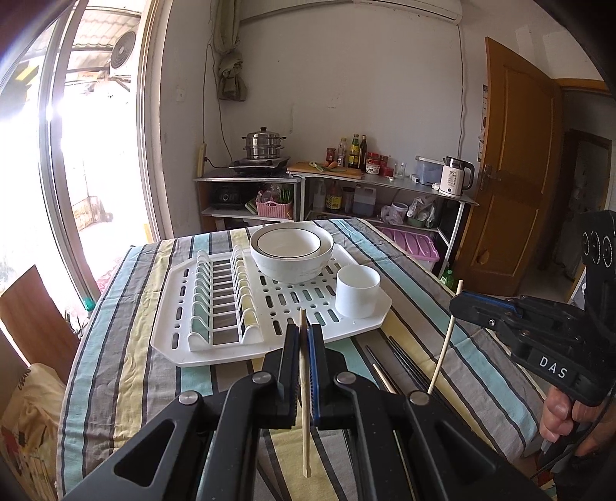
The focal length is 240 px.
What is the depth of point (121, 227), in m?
1.959
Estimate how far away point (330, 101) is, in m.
1.414
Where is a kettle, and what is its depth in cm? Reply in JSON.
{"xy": [452, 180], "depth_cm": 113.1}
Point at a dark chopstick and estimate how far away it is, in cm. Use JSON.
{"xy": [390, 380], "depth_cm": 27.9}
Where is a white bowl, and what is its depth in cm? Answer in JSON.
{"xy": [300, 258], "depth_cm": 39.1}
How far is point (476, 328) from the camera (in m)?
0.355
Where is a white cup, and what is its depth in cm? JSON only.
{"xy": [349, 289], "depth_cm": 34.1}
